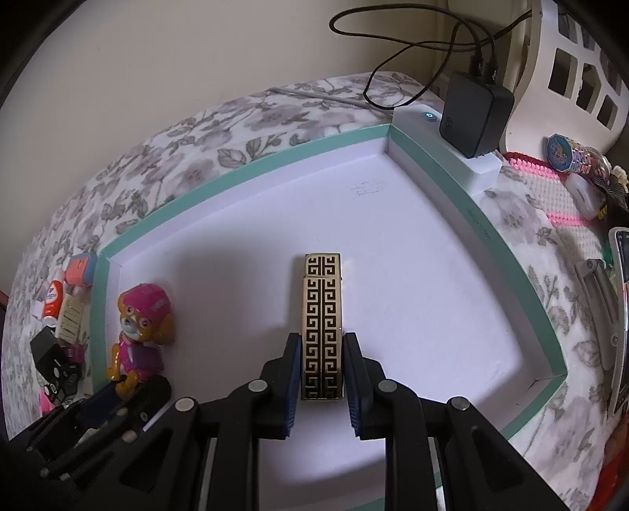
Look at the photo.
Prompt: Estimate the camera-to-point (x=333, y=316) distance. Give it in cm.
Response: About 12.3 cm

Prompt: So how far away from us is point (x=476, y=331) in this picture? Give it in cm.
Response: About 12.3 cm

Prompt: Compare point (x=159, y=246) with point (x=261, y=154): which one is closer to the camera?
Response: Point (x=159, y=246)

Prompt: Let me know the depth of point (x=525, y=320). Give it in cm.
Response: About 11.2 cm

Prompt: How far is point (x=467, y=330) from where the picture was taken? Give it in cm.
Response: About 12.4 cm

